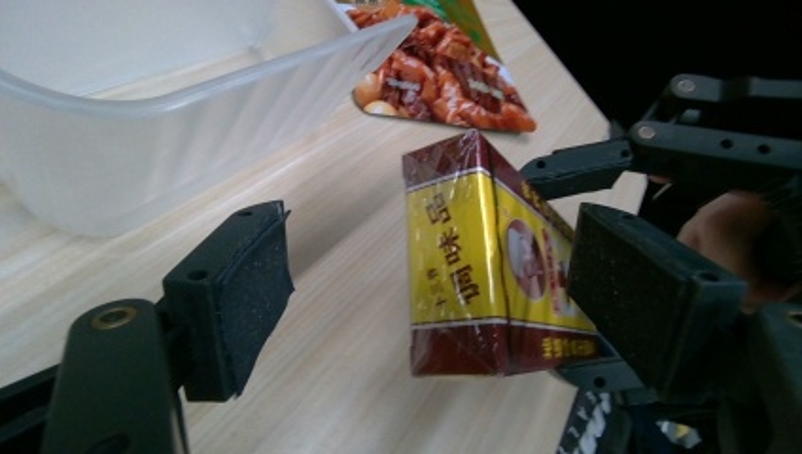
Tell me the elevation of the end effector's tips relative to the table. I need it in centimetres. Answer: 8.9
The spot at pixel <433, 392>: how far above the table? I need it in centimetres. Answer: 0.0
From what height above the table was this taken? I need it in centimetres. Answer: 16.8
